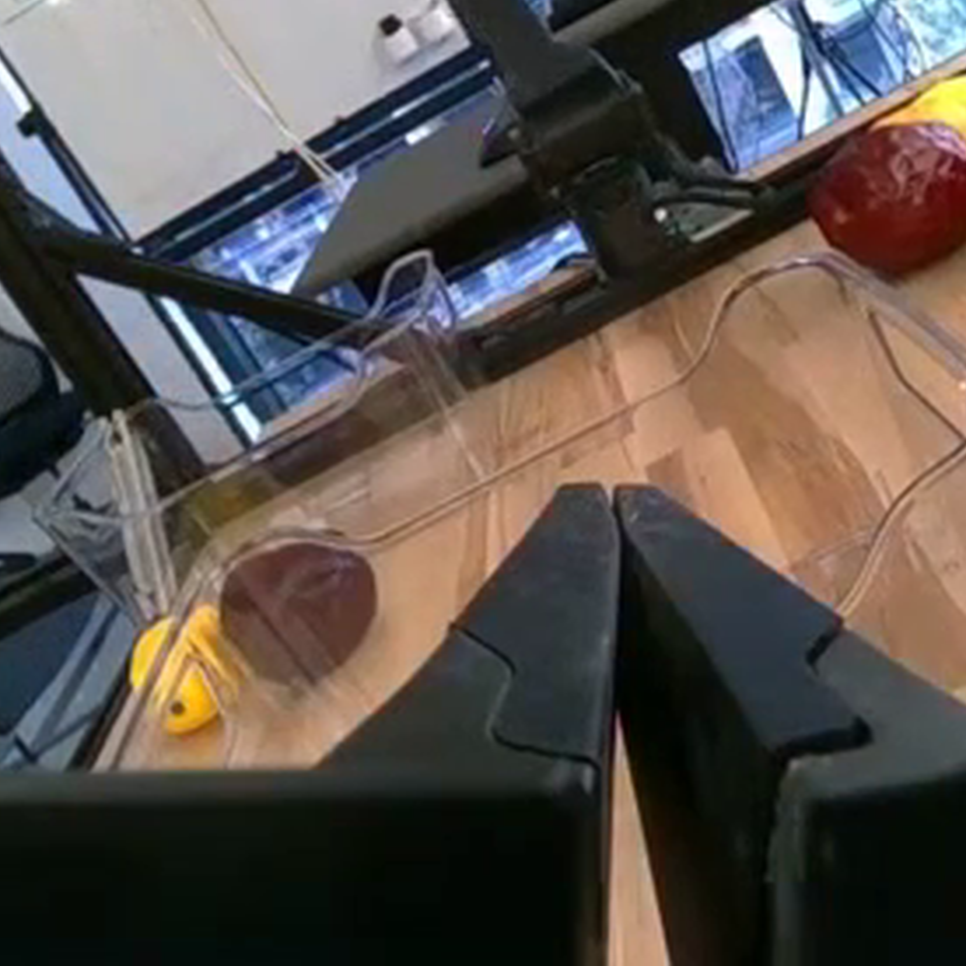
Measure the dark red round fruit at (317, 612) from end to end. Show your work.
Actual span ≈ 7.0 cm
Edges: (222, 612), (372, 612)
Apparent span = 372 - 222 = 150 px
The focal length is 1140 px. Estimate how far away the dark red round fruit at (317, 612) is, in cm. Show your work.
Depth = focal length × actual span / apparent span = 1140 × 7.0 / 150 = 53.2 cm
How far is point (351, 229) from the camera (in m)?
1.247
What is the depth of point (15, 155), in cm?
329.8
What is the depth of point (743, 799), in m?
0.065
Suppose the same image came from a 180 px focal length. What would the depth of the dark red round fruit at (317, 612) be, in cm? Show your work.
Depth = focal length × actual span / apparent span = 180 × 7.0 / 150 = 8.4 cm
